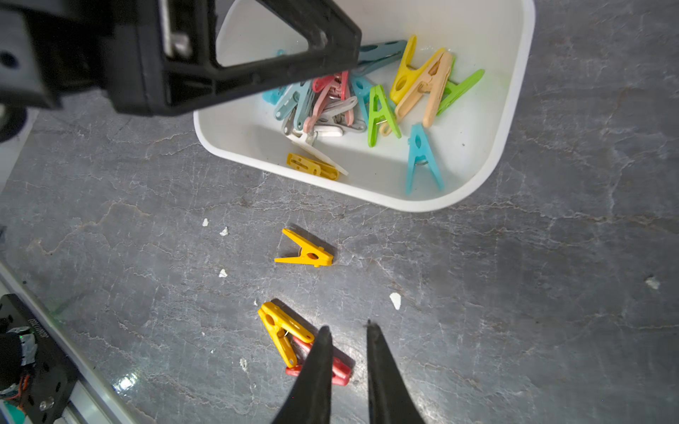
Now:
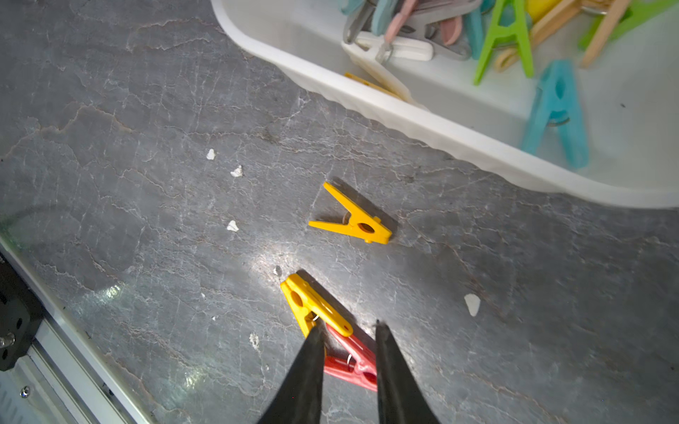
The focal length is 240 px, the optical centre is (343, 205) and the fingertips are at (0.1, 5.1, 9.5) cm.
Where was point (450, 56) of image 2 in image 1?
[354, 131]
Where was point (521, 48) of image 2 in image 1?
[388, 122]
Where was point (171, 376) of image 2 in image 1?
[180, 410]
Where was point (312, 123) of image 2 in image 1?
[273, 188]
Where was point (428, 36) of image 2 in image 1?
[337, 122]
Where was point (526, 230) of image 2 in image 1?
[422, 238]
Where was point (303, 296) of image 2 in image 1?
[274, 317]
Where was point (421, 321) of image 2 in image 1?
[362, 321]
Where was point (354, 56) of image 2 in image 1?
[293, 141]
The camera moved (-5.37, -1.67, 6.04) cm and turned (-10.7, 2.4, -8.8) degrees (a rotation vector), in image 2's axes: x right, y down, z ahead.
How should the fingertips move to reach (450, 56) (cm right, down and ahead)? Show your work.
Match in image 1: (354, 131)
Lens distortion: small
Without the rotation = (354, 131) rotated by (10.7, -2.4, 8.8) degrees = (360, 81)
Parallax in x = 360 − 450 = -90 px
Pixels from centre = 360 − 343 = 17 px
Depth = (focal length × move right − pixels from centre × move ahead) ÷ parallax = (240 × (-5.37) − 17 × 6.04) ÷ (-90) = (-1288.8 − 102.68) ÷ (-90) = -1391.48 ÷ (-90) = 15.5 cm
Right of the camera ≈ 6.8 cm
Down from the camera ≈ -9.0 cm
From the fingertips = (right, down, depth) − fingertips = (6.8, -9.0, 15.5) − (0.1, 5.1, 9.5) = (6.7, -14.1, 6.0) cm
Is that point where the fingertips would close? no
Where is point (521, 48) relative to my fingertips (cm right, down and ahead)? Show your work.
Match in image 1: (388, 122)
Lens distortion: small
Without the rotation = (388, 122) rotated by (10.7, -2.4, 8.8) degrees = (398, 77)
Parallax in x = 398 − 521 = -123 px
Pixels from centre = 398 − 343 = 55 px
Depth = (focal length × move right − pixels from centre × move ahead) ÷ parallax = (240 × (-5.37) − 55 × 6.04) ÷ (-123) = (-1288.8 − 332.2) ÷ (-123) = -1621 ÷ (-123) = 13.2 cm
Right of the camera ≈ 9.8 cm
Down from the camera ≈ -8.1 cm
From the fingertips = (right, down, depth) − fingertips = (9.8, -8.1, 13.2) − (0.1, 5.1, 9.5) = (9.7, -13.2, 3.7) cm
Is that point where the fingertips would close? no
